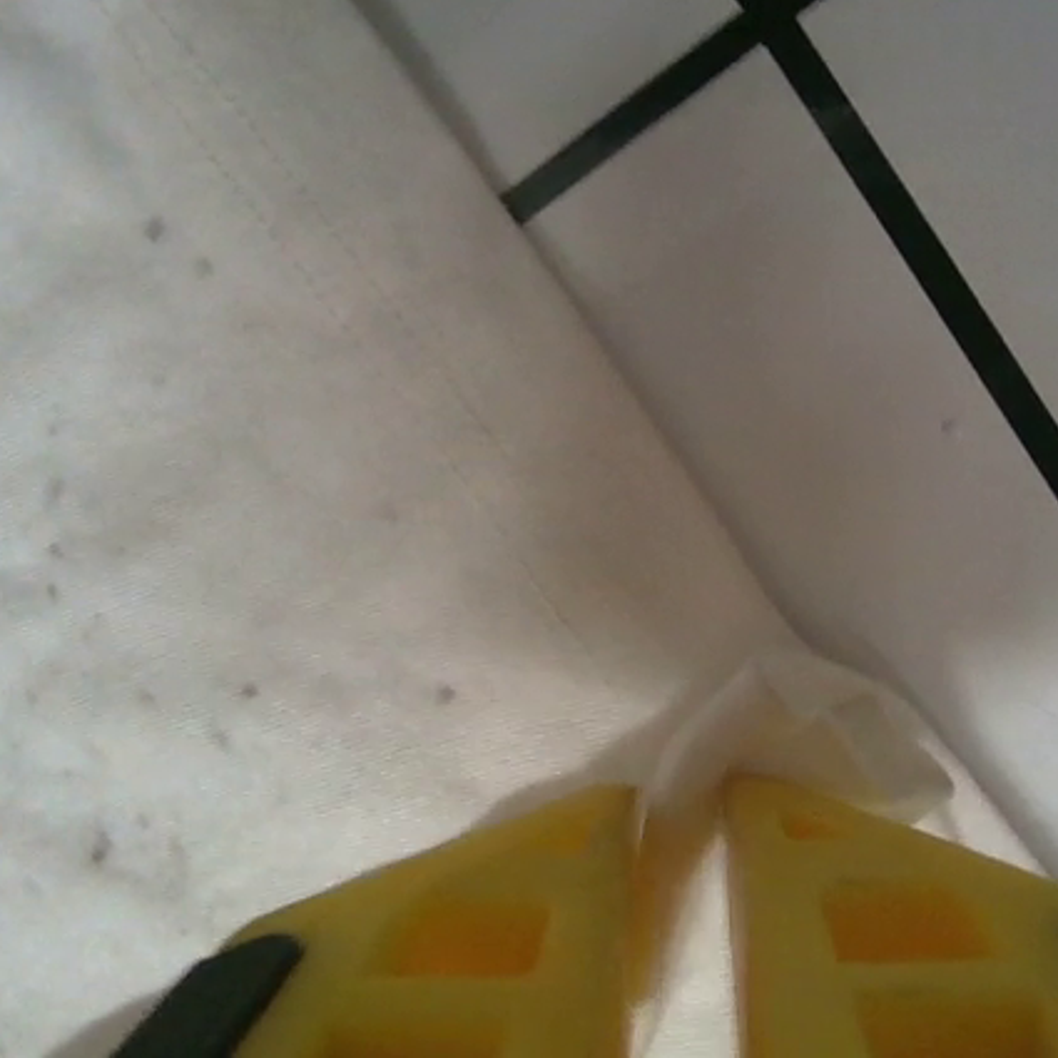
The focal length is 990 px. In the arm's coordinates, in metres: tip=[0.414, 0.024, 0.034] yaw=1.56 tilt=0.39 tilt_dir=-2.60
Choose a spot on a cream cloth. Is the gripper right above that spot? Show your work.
Cream cloth: at (822, 720)
Going straight down, the gripper lands at: (698, 790)
Error right in the image ≈ 0.012 m
Error up in the image ≈ 0.006 m
Image right, in the arm's axes = (cos(yaw), sin(yaw)) = (cos(1.56), sin(1.56)) = (0.011, 1.000)
Image up, in the arm's axes = (-sin(yaw), cos(yaw)) = (-1.000, 0.011)
Move = error right × image right + error up × image up = 0.012 × (0.011, 1.000) + 0.006 × (-1.000, 0.011) = (-0.006, 0.012) m
Goal = tip + move = (0.414, 0.024) + (-0.006, 0.012) = (0.408, 0.036) m
Distance to move = √((-0.006)² + 0.012²) = 0.013 m
Lined up (within 0.02 m)? 0.013 < 0.02, so yes
